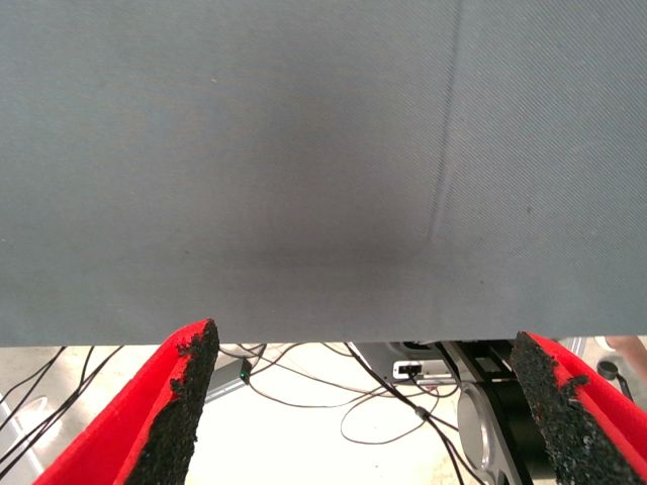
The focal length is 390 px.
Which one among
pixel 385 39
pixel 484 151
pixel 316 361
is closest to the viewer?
pixel 385 39

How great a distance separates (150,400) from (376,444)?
68.80 inches

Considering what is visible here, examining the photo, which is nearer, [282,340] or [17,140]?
[17,140]

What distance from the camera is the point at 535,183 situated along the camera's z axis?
19.3 centimetres

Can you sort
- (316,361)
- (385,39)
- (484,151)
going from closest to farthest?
(385,39) < (484,151) < (316,361)

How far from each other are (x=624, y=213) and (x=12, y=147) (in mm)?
300

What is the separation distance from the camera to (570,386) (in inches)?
2.90

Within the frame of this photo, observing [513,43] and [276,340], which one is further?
[276,340]

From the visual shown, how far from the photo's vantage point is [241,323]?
229mm

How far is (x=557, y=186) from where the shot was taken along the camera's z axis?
0.636 ft

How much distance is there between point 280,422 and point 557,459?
5.280 ft

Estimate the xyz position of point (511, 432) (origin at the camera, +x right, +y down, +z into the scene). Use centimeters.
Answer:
(22.2, 22.9, 47.8)

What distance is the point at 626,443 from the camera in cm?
6.2

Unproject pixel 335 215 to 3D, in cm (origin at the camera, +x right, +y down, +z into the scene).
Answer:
(0.2, -1.6, 19.9)

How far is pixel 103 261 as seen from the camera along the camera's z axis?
20.7 cm

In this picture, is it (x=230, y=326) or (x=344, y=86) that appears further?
(x=230, y=326)

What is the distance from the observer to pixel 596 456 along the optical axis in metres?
0.066

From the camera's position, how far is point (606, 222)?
0.203 metres

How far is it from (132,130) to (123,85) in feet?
0.063

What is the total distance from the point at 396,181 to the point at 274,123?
64 mm

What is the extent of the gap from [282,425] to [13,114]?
5.147 ft

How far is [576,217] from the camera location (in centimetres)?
20.2

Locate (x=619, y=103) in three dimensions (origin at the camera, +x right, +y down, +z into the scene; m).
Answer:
(0.130, -0.065, 0.176)
